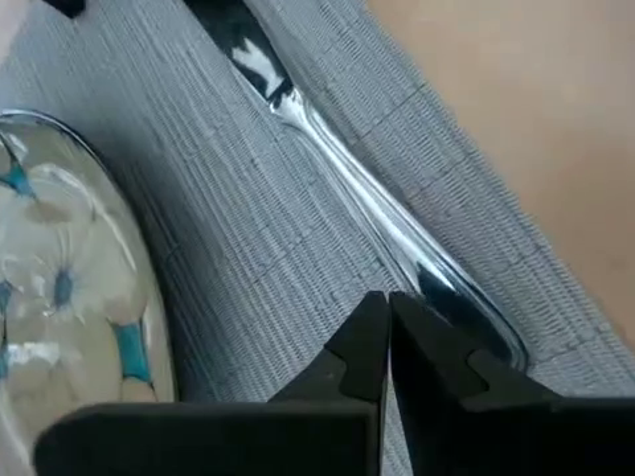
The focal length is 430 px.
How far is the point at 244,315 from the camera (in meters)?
0.16

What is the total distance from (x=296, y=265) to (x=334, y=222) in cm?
2.1

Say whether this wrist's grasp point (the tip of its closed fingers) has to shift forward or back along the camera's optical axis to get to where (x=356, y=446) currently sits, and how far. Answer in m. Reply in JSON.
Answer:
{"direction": "back", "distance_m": 0.073}

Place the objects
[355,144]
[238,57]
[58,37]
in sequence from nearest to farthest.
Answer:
[355,144] → [238,57] → [58,37]

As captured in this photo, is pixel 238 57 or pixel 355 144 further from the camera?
pixel 238 57

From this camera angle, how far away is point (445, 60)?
0.386 ft

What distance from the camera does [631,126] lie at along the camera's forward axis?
0.09 metres

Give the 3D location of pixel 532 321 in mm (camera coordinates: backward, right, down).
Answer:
(-108, 56, 22)

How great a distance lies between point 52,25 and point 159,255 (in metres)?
0.14

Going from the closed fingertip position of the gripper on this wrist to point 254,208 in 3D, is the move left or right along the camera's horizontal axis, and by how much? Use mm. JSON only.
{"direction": "left", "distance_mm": 41}

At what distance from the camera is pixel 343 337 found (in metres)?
0.08

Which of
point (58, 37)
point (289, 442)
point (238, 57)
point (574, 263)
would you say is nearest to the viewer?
point (289, 442)

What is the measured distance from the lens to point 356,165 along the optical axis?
0.440 feet

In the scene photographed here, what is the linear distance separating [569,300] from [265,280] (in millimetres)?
98

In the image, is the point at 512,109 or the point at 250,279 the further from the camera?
the point at 250,279

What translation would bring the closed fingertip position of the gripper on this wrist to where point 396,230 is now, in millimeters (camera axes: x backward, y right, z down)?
(-19, 5, -21)

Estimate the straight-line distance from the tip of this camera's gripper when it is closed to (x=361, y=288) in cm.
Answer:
2.7

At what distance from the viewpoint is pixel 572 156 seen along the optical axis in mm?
101

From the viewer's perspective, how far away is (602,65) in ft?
0.32

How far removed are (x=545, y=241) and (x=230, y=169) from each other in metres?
0.11

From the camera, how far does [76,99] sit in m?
0.22

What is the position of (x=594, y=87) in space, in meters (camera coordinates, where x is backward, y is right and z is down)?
(-0.098, 0.066, -0.036)

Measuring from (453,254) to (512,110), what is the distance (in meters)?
0.04

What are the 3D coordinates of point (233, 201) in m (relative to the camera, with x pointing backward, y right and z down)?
(-0.164, -0.031, -0.014)

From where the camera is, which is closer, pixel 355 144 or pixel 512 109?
pixel 512 109

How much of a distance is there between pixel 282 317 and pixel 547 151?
0.10 m

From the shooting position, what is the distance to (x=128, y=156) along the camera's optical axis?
197 millimetres
